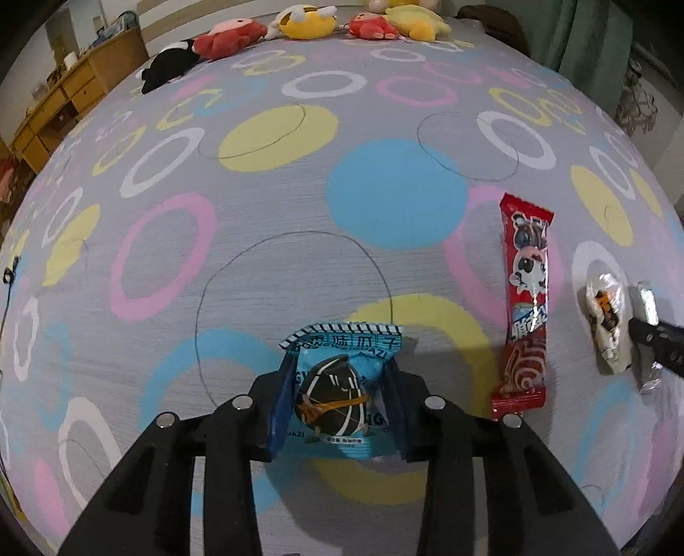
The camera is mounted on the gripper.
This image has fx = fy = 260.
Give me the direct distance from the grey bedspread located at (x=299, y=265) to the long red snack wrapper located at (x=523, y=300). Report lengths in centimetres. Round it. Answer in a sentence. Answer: They're about 12 centimeters apart.
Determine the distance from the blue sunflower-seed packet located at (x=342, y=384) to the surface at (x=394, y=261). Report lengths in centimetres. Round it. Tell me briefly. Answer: Best guess: 8 centimeters.
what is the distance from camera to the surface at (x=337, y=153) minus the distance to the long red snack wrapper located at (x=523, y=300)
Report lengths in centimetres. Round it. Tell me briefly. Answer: by 8 centimeters
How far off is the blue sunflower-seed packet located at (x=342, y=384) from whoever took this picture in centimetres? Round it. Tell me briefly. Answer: Roughly 10 centimeters from the viewpoint.
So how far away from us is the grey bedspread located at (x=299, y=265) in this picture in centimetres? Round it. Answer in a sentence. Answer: The camera is 14 centimeters from the grey bedspread located at (x=299, y=265).
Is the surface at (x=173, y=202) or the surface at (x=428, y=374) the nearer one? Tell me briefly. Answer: Going with the surface at (x=428, y=374).
